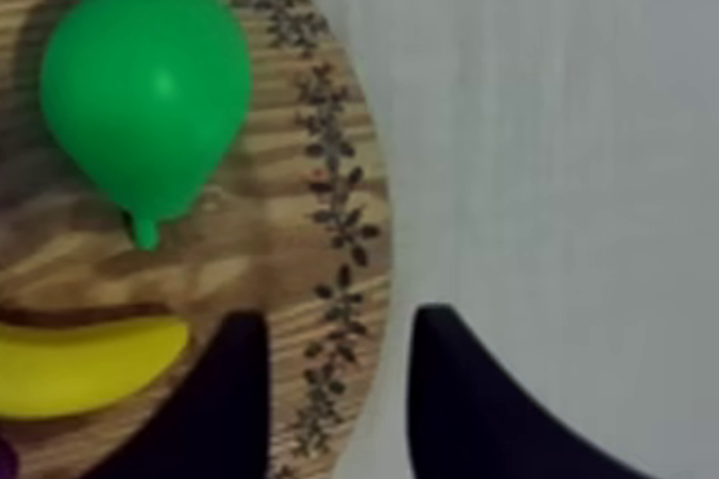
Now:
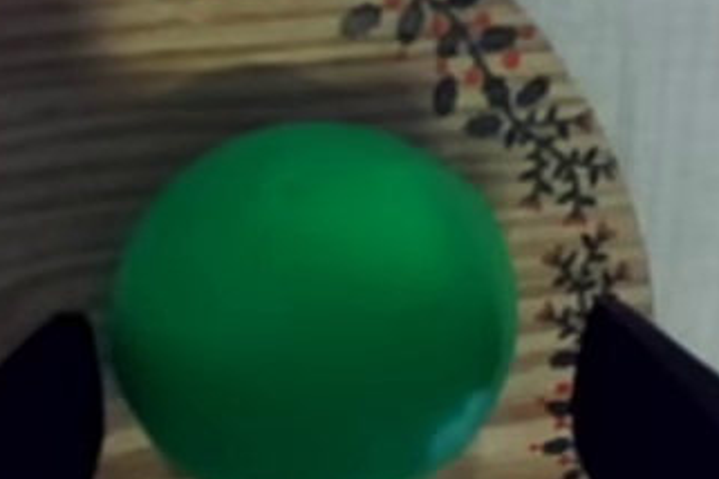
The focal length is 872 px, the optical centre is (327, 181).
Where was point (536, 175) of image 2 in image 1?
[277, 29]
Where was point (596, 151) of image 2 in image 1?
[313, 14]
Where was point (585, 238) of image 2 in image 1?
[315, 69]
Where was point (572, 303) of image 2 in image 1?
[313, 112]
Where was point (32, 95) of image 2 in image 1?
out of view
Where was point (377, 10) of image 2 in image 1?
out of view
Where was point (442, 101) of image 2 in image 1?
out of view
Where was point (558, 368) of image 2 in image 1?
[314, 157]
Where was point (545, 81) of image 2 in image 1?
out of view
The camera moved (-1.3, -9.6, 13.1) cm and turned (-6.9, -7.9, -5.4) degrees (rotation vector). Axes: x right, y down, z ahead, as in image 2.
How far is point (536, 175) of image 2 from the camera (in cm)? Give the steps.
In image 1: (277, 29)
Lens distortion: small
Corrected for the turn = (277, 29) rotated by (6.9, 7.9, 5.4) degrees = (418, -81)
Disparity in y = -81 - 175 = -256 px
Pixels from centre = -81 - 181 = -262 px
Depth = (focal length × move down - pixels from centre × move ahead) / disparity = (872 × (-9.6) - (-262) × 13.1) / (-256) = (-8371.2 - (-3432.2)) / (-256) = -4939 / (-256) = 19.3 cm
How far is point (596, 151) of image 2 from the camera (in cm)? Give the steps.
In image 1: (313, 14)
Lens distortion: too large to triangulate
Estimated depth ≈ 19.6 cm
